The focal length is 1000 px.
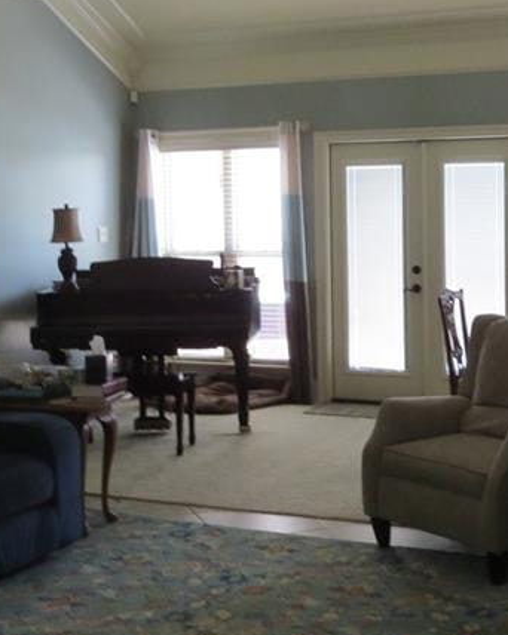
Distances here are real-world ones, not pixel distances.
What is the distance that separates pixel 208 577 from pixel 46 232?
3411 mm

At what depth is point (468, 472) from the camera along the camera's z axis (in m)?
4.05

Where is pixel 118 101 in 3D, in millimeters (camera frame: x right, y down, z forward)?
(-1084, -1721, 7869)

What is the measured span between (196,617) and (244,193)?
4.58 m

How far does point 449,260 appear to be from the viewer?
721 cm

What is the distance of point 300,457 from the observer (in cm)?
600

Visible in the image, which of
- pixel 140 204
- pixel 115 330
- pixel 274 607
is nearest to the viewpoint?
pixel 274 607

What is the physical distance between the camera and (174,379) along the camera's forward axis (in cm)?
635

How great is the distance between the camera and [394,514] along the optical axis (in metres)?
4.33

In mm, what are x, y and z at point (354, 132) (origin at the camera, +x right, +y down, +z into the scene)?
(749, -1381, 7335)

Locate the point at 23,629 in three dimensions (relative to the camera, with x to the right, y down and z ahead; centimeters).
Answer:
(-83, 112, 373)

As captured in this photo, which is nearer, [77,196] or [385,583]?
[385,583]

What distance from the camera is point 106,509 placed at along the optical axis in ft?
16.2

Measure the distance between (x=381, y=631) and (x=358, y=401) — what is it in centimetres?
406

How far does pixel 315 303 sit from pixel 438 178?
133 cm

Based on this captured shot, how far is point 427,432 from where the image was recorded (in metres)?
4.46

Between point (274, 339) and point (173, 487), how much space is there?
258cm

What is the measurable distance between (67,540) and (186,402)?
2.10 metres

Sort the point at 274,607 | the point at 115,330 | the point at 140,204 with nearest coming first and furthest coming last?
1. the point at 274,607
2. the point at 115,330
3. the point at 140,204

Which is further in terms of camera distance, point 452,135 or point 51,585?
point 452,135

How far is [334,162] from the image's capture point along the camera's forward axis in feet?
24.6

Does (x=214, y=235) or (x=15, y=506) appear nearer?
(x=15, y=506)

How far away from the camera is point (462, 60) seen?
696 centimetres
